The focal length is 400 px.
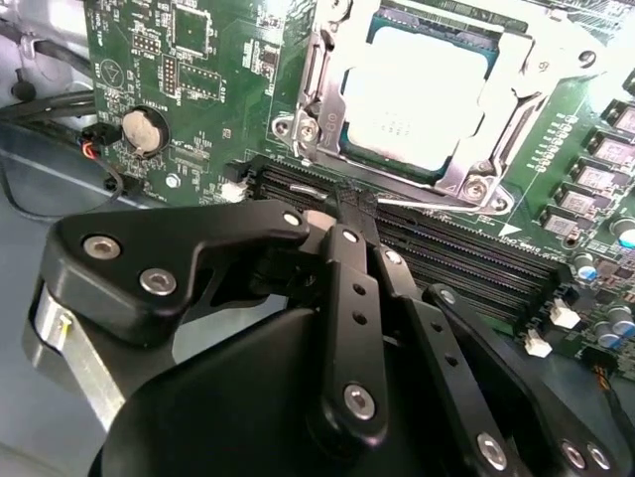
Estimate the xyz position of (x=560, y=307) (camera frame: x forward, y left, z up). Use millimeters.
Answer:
(156, -97, -28)

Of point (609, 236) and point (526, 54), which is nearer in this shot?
point (526, 54)

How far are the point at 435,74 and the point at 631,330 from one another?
0.132 meters

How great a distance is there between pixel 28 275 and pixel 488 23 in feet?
0.638

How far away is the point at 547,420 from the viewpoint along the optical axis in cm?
8.2

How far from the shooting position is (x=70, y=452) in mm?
115

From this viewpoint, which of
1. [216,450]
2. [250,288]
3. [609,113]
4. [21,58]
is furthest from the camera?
[21,58]

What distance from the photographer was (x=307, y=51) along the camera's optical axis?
14.7 centimetres

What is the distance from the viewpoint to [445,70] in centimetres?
13.0

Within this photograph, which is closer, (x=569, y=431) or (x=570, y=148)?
(x=569, y=431)

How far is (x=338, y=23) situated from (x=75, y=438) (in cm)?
15.7

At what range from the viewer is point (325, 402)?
60mm

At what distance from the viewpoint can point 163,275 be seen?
7.2 cm

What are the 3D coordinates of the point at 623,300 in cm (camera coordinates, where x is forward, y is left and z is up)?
(16.2, -12.8, -2.7)

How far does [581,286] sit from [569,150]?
5.4 cm

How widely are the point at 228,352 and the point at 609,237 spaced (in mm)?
153

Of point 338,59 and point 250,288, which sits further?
point 338,59

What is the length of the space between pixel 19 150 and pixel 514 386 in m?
0.263

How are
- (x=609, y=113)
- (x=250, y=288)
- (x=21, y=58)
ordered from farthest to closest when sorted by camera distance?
(x=21, y=58)
(x=609, y=113)
(x=250, y=288)

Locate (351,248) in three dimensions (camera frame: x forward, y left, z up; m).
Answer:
(0.112, -0.010, -0.004)

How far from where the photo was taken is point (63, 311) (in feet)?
0.228

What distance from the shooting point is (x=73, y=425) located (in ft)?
0.394

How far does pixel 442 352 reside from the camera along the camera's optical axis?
0.276 feet
